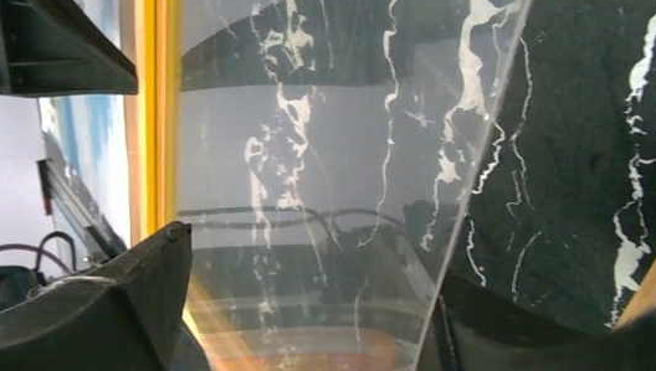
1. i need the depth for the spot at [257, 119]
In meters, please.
~0.290 m
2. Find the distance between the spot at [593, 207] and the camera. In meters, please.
~0.159 m
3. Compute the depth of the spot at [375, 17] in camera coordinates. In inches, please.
~8.1 in
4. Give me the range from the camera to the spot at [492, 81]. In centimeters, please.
~17.4 cm
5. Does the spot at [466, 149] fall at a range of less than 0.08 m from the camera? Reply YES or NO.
NO
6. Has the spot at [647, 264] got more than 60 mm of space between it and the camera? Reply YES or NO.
YES
